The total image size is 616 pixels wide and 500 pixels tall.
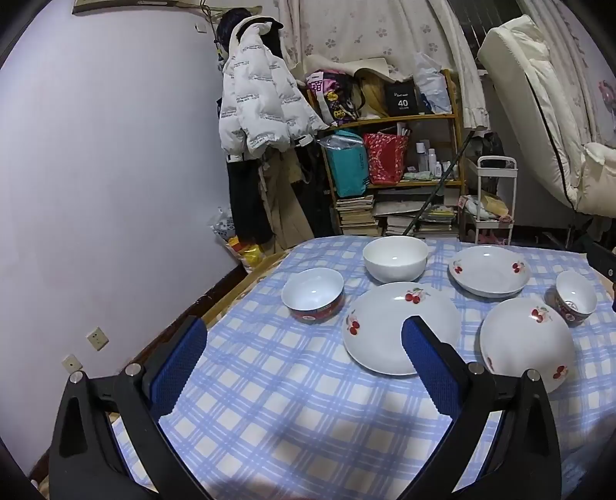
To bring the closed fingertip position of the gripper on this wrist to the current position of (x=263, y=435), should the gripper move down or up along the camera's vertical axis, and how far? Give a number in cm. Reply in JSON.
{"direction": "down", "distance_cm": 20.5}

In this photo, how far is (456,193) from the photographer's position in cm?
99.1

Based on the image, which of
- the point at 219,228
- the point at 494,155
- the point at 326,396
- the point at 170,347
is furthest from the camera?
the point at 219,228

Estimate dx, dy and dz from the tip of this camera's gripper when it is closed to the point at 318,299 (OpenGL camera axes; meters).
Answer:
(0.027, -0.061, -0.328)

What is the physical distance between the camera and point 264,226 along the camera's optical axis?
1.227 metres

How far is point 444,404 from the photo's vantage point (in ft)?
0.200

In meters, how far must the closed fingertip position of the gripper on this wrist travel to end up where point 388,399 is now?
0.225

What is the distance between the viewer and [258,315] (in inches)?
18.45

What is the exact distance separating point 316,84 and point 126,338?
1517 millimetres

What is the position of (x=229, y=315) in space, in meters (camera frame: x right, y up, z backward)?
(-0.167, -0.145, -0.496)

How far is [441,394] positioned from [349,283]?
42.6 cm

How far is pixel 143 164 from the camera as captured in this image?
2.926ft

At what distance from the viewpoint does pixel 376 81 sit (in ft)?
2.846

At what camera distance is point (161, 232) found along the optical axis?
3.340 feet

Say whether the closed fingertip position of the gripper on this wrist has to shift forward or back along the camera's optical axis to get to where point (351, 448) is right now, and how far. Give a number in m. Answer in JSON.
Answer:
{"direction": "forward", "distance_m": 0.072}

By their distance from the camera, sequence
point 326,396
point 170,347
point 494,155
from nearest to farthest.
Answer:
point 170,347, point 326,396, point 494,155

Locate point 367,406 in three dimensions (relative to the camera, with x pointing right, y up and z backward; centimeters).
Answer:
(8.1, -20.0, -25.0)

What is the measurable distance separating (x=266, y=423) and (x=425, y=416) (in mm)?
204

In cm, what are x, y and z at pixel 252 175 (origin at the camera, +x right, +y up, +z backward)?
(-25.5, 36.6, -110.5)

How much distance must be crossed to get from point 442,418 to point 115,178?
1.290m

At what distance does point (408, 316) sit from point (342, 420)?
0.669 ft

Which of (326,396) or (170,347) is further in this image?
(326,396)

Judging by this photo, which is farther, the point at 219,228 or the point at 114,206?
the point at 219,228

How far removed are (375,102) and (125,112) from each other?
3.969ft

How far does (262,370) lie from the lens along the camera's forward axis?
0.340 meters

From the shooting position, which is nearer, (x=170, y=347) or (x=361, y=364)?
(x=170, y=347)

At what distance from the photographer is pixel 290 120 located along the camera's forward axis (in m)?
0.926
